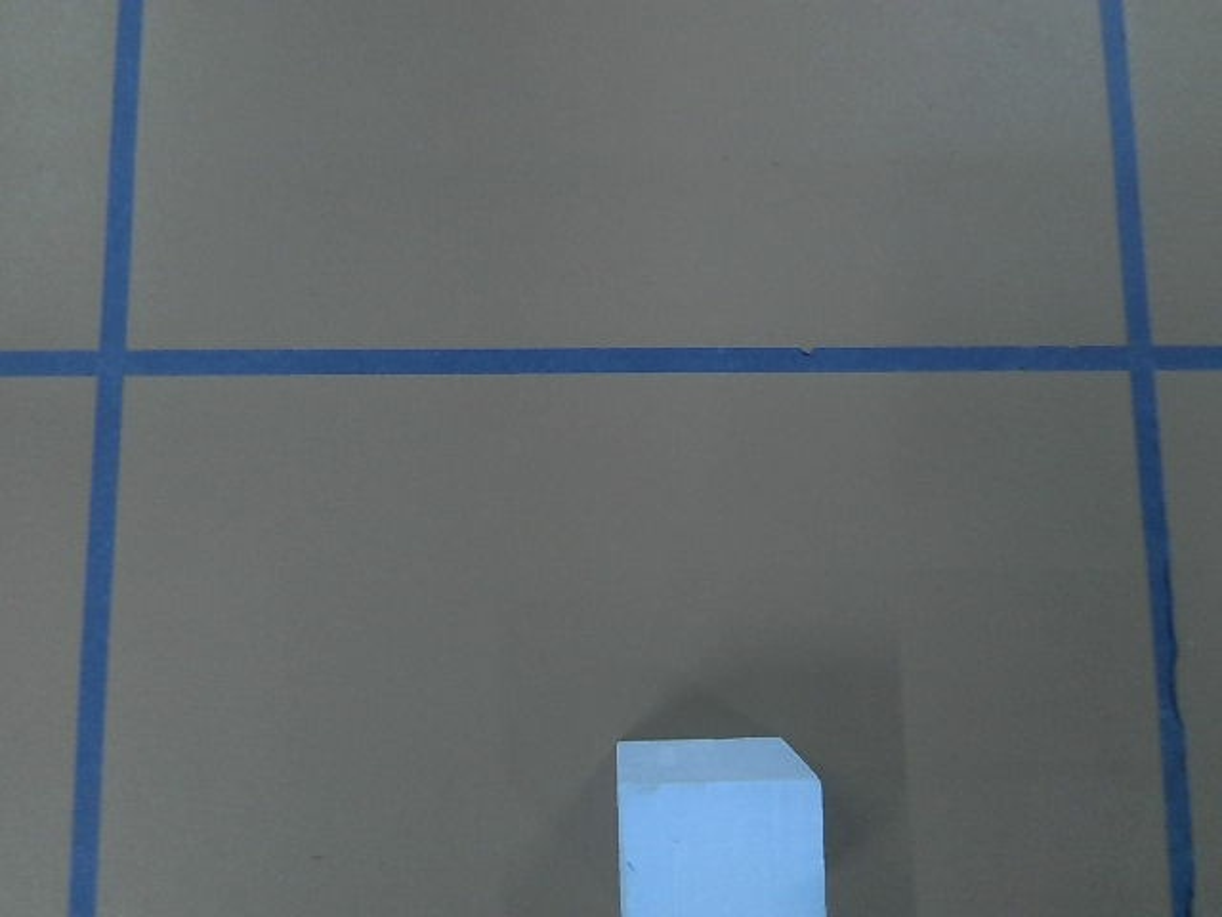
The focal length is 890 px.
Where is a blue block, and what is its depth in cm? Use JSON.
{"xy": [718, 812], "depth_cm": 26.3}
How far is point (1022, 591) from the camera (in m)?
0.344
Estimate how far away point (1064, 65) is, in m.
0.366
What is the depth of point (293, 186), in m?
0.351
